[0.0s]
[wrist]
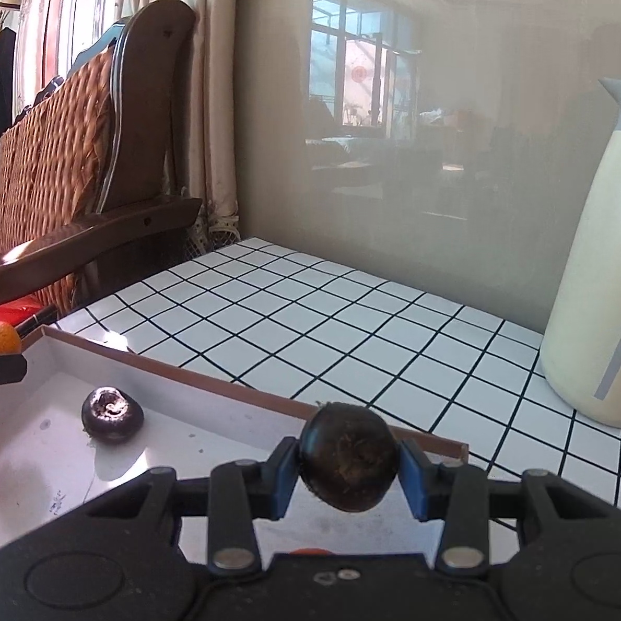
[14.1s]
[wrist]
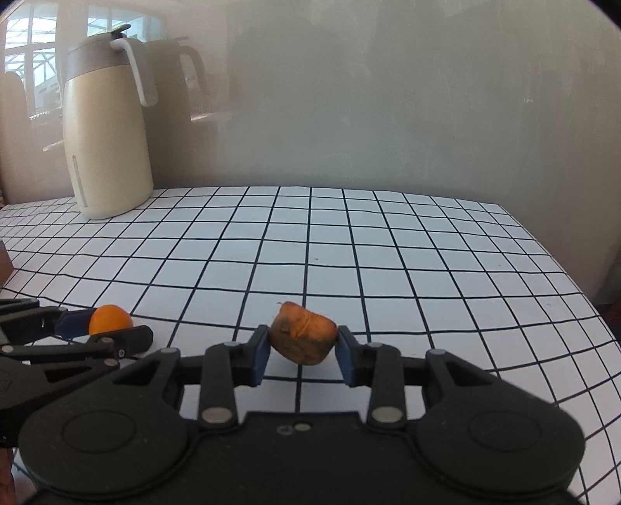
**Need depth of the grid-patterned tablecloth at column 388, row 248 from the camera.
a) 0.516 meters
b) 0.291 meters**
b)

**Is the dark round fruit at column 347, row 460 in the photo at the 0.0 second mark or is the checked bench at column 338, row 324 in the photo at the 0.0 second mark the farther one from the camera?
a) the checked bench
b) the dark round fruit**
a)

